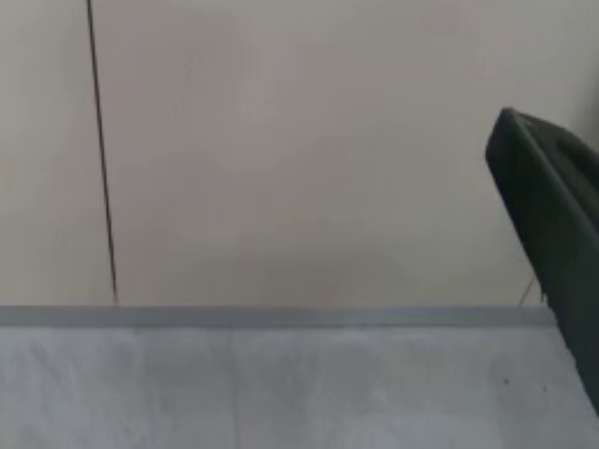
<question>Compute the depth of point column 130, row 364 in camera coordinates. (in cm) Round it. Leave out the unit.</question>
<answer>84</answer>
<question>Please report the distance between the lens and point column 334, row 10. (in cm) Round it. Leave out the unit.</question>
<answer>53</answer>
<question>How far is point column 422, row 188 from me, looking through this camera? (in cm) Round it. Leave out the unit.</question>
<answer>68</answer>
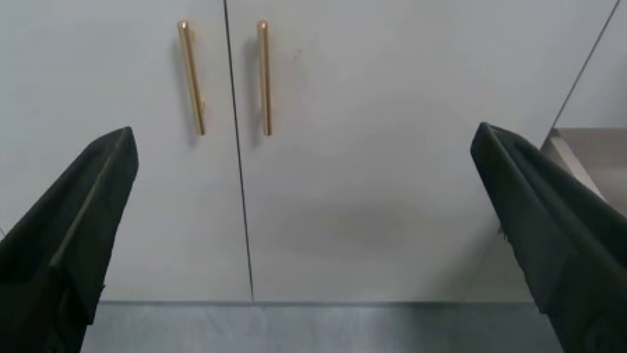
<question>Compute the depth of point column 387, row 158 in camera coordinates. (in cm) Round it. Leave out the unit.</question>
<answer>63</answer>
<question>Please report the distance between the lens and point column 358, row 292. (in cm) Round it. Leave out the unit.</question>
<answer>90</answer>
<question>How far is point column 462, row 99 from me, looking through this camera? (in cm) Round it. Leave out the unit.</question>
<answer>57</answer>
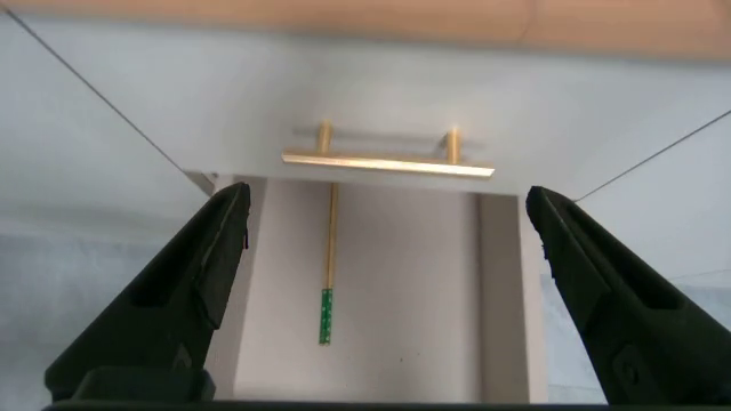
<question>Compute the depth of point column 24, row 314 in camera coordinates. (in cm) Round it. Leave out the unit.</question>
<answer>86</answer>
<question>Please report the distance between the lens and point column 478, row 143. (in cm) Round it. Leave out the unit.</question>
<answer>30</answer>
<question>How far is point column 633, row 224 from me, looking through this camera? (in cm) Round it. Leave out the unit.</question>
<answer>47</answer>
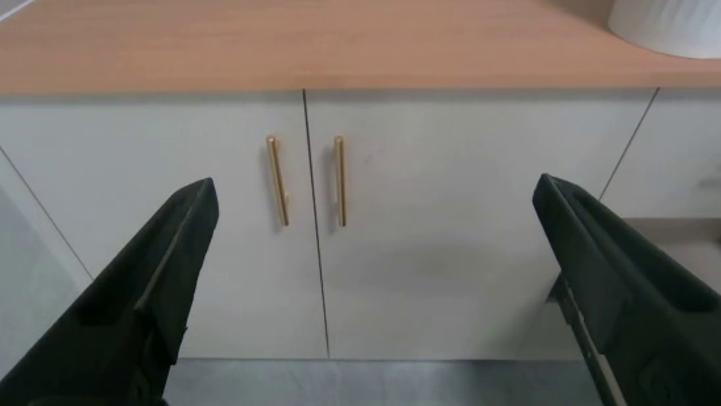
<question>Compute the depth of point column 233, row 48 in camera coordinates. (in cm) Round it. Leave out the unit.</question>
<answer>50</answer>
<question>Please report the distance between the lens and point column 282, row 120. (in cm) Round it. Leave out the unit.</question>
<answer>51</answer>
<question>How far is point column 227, row 1 from me, looking through this camera? (in cm) Round it. Leave out the unit.</question>
<answer>63</answer>
